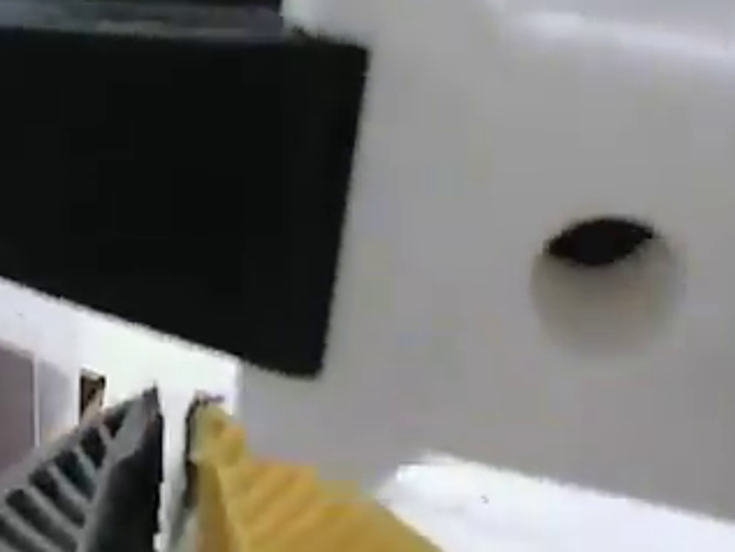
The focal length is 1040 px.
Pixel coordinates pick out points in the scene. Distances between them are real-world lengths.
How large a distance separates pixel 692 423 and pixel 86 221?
0.04 m

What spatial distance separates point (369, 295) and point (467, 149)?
12mm

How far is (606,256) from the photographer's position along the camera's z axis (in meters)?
0.07

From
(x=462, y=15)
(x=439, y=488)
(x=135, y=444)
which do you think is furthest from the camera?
(x=439, y=488)

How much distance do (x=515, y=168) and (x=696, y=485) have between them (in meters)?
0.03

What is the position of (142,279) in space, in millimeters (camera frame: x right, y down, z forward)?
(-15, 0, 68)

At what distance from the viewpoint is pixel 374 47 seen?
0.202 ft

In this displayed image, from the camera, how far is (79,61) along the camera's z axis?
6.2cm

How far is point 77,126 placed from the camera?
0.211ft

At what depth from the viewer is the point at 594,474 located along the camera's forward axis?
0.07m

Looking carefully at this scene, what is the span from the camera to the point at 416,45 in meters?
0.06

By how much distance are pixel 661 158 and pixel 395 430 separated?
25 mm

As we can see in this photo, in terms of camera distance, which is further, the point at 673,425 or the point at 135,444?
the point at 135,444

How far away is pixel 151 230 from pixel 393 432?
2.2 cm

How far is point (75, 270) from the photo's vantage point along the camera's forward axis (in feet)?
0.23

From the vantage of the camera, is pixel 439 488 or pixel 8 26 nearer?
pixel 8 26

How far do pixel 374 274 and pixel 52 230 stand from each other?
2.2 centimetres

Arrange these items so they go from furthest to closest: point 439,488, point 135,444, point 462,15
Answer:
point 439,488 > point 135,444 > point 462,15

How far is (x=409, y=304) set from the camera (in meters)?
0.07

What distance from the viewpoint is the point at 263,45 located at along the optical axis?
61mm

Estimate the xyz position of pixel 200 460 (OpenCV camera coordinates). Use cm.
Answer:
(-1.9, 2.1, 11.9)

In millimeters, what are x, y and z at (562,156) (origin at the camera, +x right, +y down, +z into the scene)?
(11, -7, 64)

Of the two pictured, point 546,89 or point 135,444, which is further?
point 135,444
